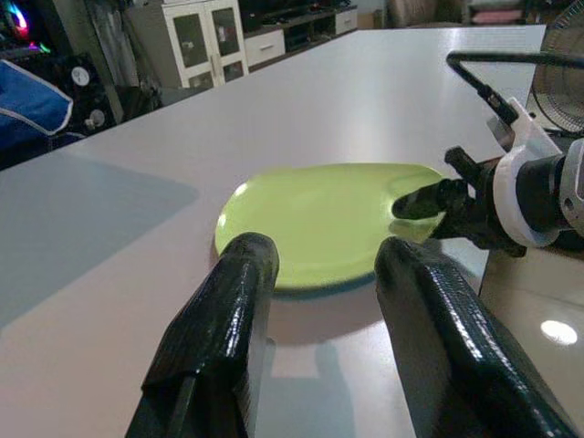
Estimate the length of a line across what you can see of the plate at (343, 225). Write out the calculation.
Real size: about 20.0 cm
Endpoints: (214, 235), (441, 219)
Size in the image = sqrt((441 - 214)^2 + (235 - 219)^2) = 228 px
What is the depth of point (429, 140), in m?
0.48
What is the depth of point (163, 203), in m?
0.43
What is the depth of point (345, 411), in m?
0.20
